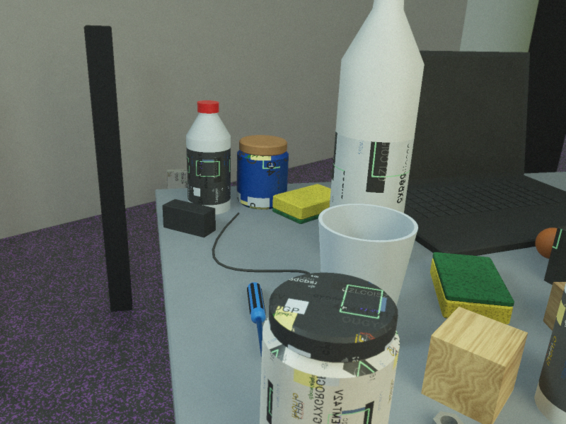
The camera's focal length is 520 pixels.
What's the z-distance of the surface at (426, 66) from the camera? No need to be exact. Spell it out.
Eighty-five centimetres

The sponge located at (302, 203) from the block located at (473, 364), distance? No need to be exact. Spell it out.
Thirty-nine centimetres

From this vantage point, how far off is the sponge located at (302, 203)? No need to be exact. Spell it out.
Seventy-three centimetres

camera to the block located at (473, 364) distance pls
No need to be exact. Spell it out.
Thirty-eight centimetres

